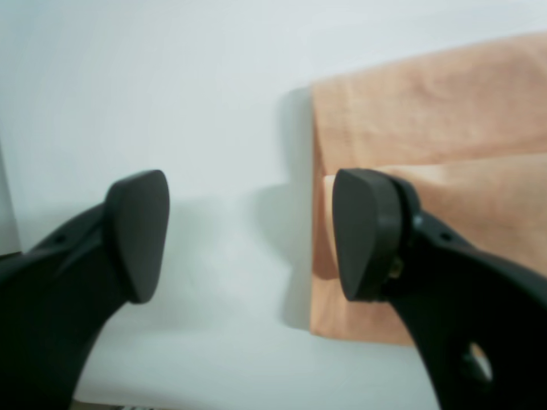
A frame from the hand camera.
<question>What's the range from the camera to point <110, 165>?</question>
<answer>10.5 inches.</answer>
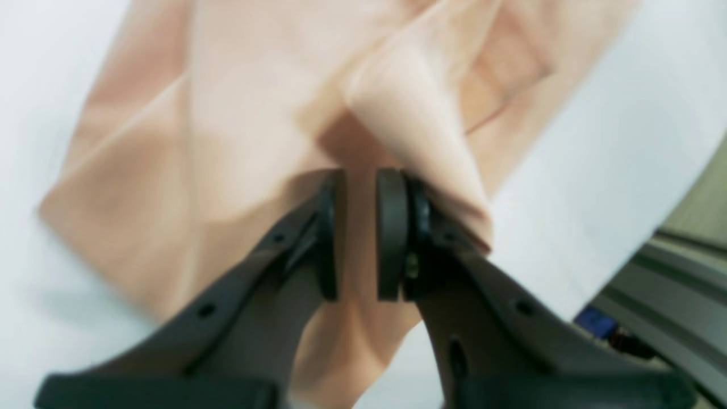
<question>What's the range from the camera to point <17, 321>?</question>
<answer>6.1 inches.</answer>
